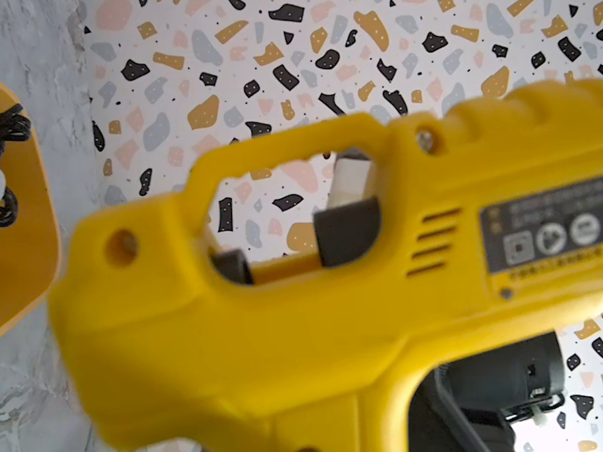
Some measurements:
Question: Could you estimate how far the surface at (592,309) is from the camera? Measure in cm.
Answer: 6.6 centimetres

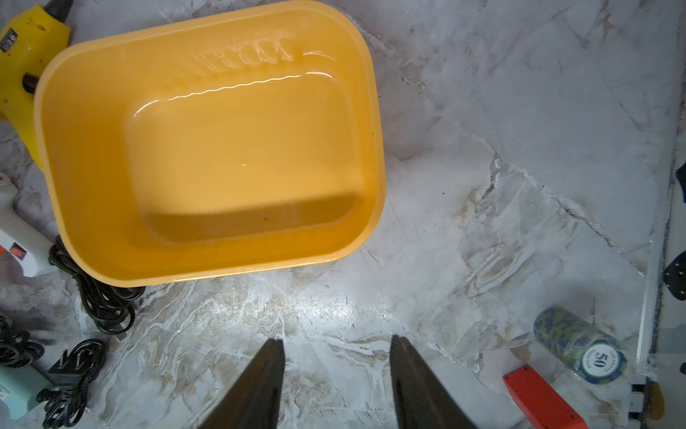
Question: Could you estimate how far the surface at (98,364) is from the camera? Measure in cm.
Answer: 25.1 centimetres

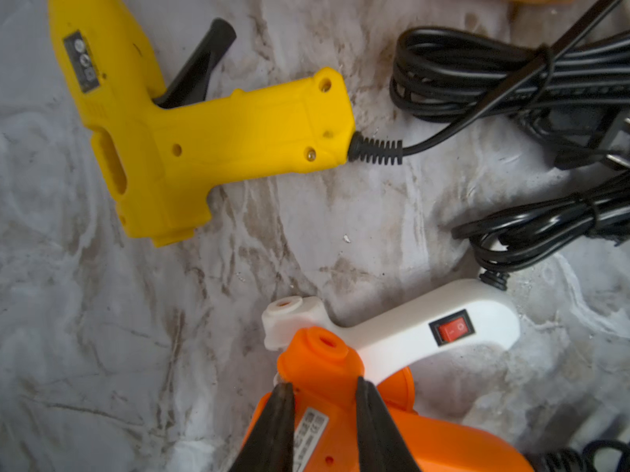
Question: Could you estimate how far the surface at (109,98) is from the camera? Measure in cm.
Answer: 11.1 centimetres

